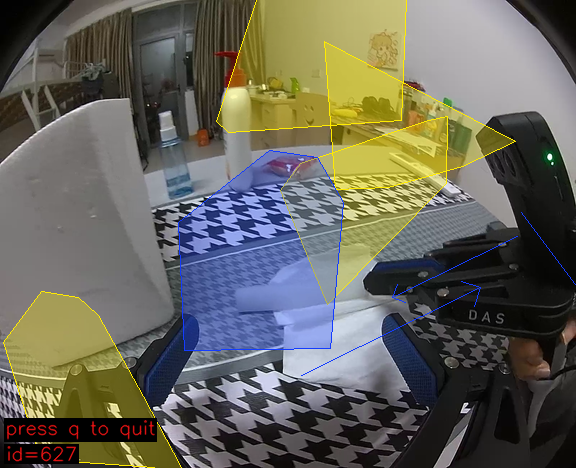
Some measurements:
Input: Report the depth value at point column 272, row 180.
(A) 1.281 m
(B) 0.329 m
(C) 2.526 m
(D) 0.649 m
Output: B
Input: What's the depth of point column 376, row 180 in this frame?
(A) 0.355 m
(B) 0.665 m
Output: A
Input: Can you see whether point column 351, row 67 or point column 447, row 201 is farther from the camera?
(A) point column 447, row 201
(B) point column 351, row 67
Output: B
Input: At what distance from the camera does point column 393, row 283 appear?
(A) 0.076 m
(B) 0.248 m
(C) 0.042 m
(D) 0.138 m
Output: D
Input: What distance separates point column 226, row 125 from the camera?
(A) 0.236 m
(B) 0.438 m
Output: A
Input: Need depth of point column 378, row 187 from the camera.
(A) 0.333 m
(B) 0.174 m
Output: A
